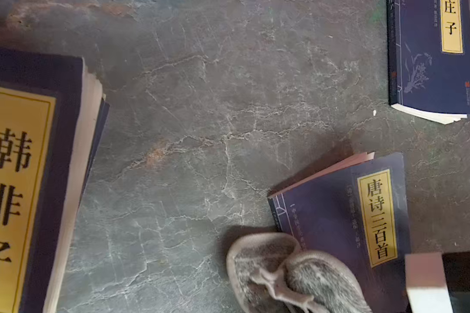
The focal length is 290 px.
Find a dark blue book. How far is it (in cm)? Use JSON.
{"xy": [342, 210], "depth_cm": 28.3}
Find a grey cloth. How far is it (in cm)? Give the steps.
Pixel: (296, 289)
Endpoints: (245, 312), (356, 279)
Apparent size = √((356 - 245)² + (312 - 279)²) = 116 px
True size ≈ 8.7 cm
Distance = focal length · true size / apparent size = 290 · 8.7 / 116 = 21.8 cm
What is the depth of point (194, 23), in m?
0.236
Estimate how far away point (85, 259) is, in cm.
19.0
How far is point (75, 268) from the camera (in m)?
0.187
